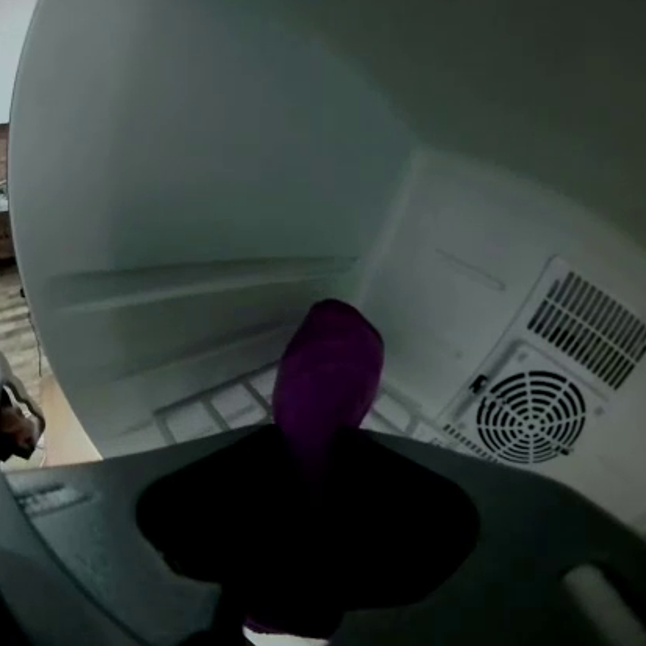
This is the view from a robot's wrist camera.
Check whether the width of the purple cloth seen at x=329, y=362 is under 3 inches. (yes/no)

Yes.

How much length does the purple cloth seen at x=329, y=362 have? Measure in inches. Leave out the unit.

2.8

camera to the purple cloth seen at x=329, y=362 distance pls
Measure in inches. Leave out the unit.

4.3

